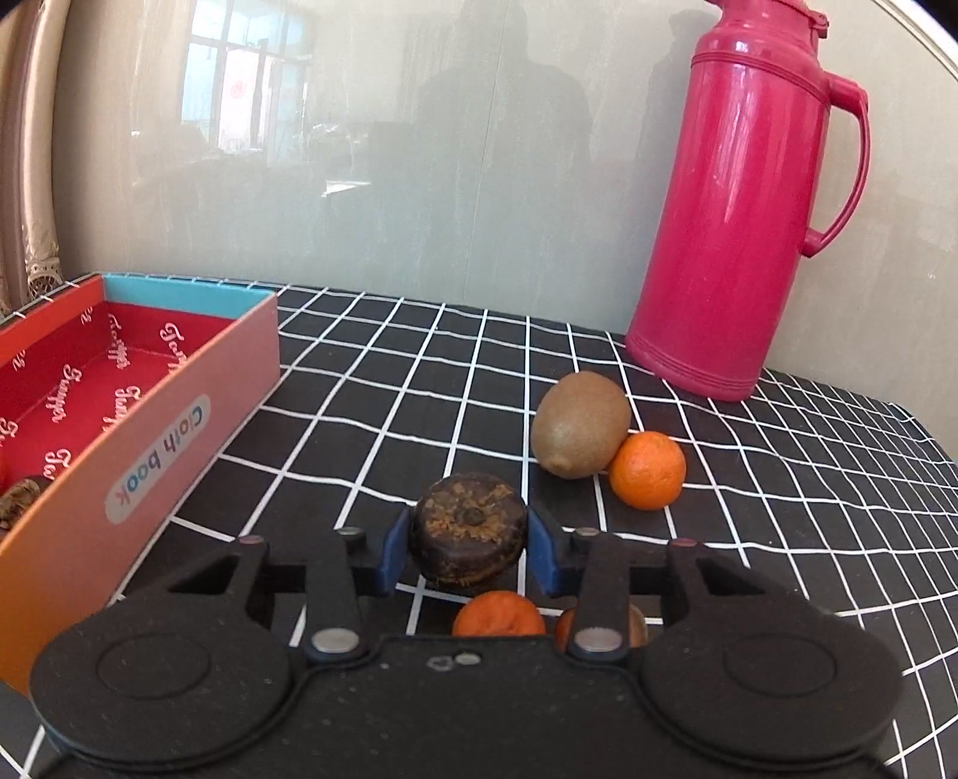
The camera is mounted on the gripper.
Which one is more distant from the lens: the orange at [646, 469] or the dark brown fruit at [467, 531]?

The orange, I'd say.

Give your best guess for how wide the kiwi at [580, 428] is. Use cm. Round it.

It's about 4 cm across.

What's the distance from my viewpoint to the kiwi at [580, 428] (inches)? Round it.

I'd estimate 8 in.

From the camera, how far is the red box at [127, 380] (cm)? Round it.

About 23 cm from the camera.

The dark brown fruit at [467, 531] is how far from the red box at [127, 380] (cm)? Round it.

I get 26 cm.

